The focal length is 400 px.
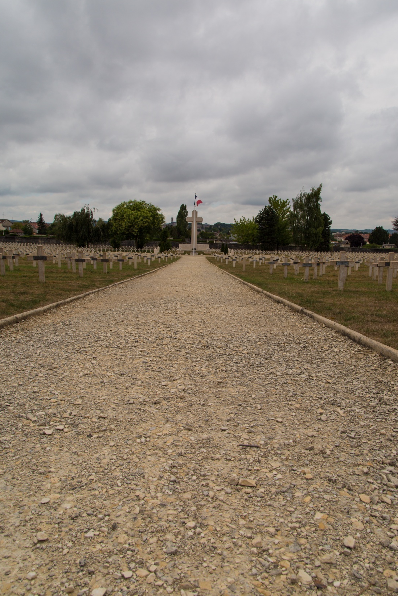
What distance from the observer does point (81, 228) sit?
170 feet

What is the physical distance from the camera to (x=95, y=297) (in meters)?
11.3

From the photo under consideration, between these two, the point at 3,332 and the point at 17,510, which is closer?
the point at 17,510

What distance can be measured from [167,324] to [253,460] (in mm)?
4708

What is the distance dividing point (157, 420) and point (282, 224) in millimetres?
73538

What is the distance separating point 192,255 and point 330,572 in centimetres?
6117

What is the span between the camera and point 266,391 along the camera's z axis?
405 centimetres

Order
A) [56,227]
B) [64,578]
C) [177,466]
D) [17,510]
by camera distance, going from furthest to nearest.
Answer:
[56,227] > [177,466] > [17,510] > [64,578]

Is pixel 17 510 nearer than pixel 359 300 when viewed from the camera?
Yes

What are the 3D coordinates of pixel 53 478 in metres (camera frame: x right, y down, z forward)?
(-0.90, 1.12, 2.57)

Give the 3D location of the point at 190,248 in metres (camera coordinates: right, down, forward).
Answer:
(-1.63, -9.90, 79.74)

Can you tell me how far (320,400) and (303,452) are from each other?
103 cm

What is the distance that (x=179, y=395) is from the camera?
3922 mm

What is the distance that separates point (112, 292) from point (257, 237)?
6557cm

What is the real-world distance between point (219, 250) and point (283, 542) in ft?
206

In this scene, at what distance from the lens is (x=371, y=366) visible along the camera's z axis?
4.89 metres

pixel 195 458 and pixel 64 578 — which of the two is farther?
pixel 195 458

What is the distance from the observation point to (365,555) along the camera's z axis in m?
1.94

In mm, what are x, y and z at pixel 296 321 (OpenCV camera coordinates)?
(1895, 453, 7744)

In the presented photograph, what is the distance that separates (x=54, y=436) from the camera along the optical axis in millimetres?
3093

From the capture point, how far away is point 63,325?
286 inches

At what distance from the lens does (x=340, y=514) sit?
7.28 feet

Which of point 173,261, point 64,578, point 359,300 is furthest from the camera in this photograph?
point 173,261
